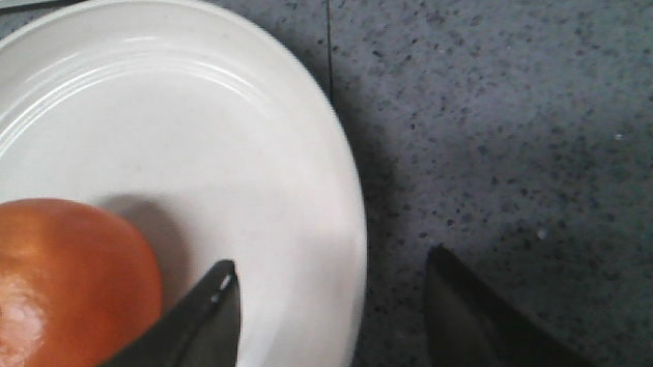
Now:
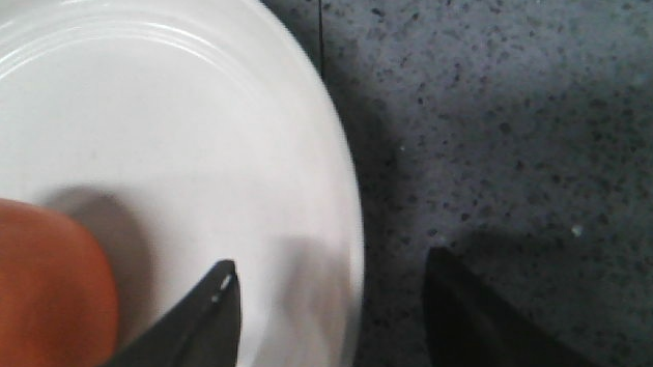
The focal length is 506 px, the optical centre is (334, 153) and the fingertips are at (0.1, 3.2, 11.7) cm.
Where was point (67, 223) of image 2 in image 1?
[118, 221]
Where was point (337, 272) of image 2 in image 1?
[345, 265]
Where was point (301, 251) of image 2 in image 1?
[314, 248]
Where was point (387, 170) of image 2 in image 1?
[385, 183]
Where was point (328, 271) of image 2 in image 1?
[338, 264]
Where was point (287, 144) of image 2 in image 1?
[303, 159]
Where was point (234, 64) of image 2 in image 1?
[258, 94]
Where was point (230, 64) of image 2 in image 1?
[255, 94]
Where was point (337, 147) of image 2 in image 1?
[345, 161]
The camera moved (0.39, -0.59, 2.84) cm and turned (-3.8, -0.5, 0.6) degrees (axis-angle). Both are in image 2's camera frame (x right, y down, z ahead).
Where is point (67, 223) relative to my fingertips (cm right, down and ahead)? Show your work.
Match in image 1: (118, 221)
Lens distortion: small
Corrected for the turn = (118, 221) rotated by (3.8, 0.5, -0.6) degrees = (125, 189)
Disparity in x = 125 - 67 = 58 px
Pixels from centre = 125 - 334 = -209 px
Depth = (focal length * move right - pixels from centre * move ahead) / disparity = (506 * 0.39 - (-209) * 2.84) / 58 = (197.34 - (-593.56)) / 58 = 790.9 / 58 = 13.6 cm
Right of the camera = (x - centre x) * depth / focal length = (67 - 334) * 13.6 / 506 = -7.2 cm
Down from the camera = (y - centre y) * depth / focal length = (223 - 153) * 13.6 / 506 = 1.9 cm
Offset = (right, down, depth) - fingertips = (-7.2, 1.9, 13.6) - (0.1, 3.2, 11.7) = (-7.3, -1.3, 1.9) cm
Between the fingers? no
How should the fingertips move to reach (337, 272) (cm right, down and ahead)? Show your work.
Match in image 1: (345, 265)
Lens distortion: small
Corrected for the turn = (345, 265) rotated by (3.8, 0.5, -0.6) degrees = (350, 230)
Disparity in y = 230 - 272 = -42 px
Pixels from centre = 230 - 153 = 77 px
Depth = (focal length * move down - pixels from centre * move ahead) / disparity = (506 * (-0.59) - 77 * 2.84) / (-42) = (-298.54 - 218.68) / (-42) = -517.22 / (-42) = 12.3 cm
Right of the camera = (x - centre x) * depth / focal length = (337 - 334) * 12.3 / 506 = 0.1 cm
Down from the camera = (y - centre y) * depth / focal length = (272 - 153) * 12.3 / 506 = 2.9 cm
Offset = (right, down, depth) - fingertips = (0.1, 2.9, 12.3) - (0.1, 3.2, 11.7) = (0.0, -0.3, 0.6) cm
Between the fingers? maybe
